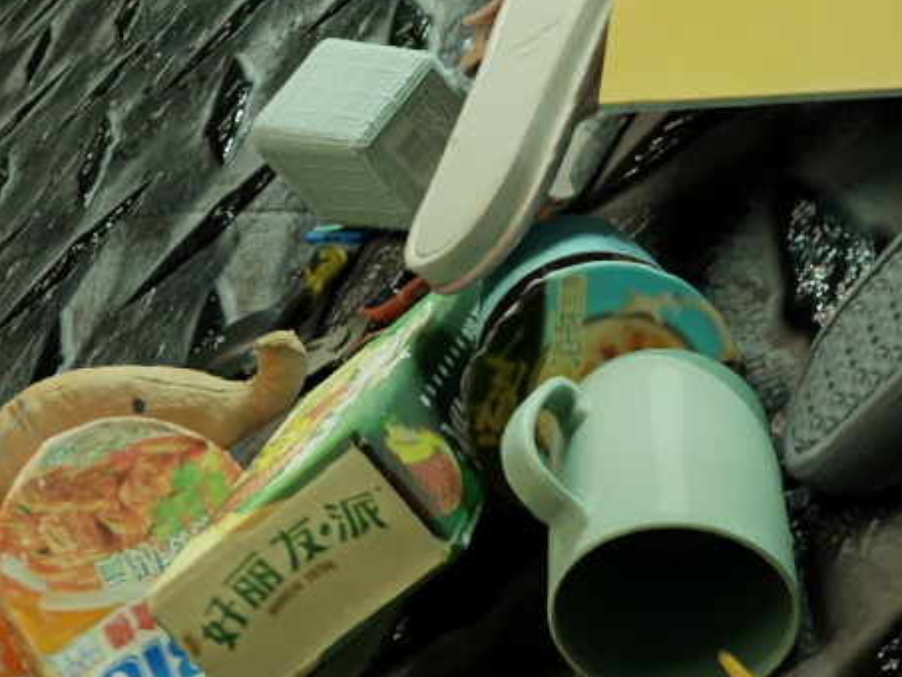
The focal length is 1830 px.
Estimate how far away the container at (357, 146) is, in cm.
108.1
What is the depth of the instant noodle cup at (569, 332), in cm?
74.9
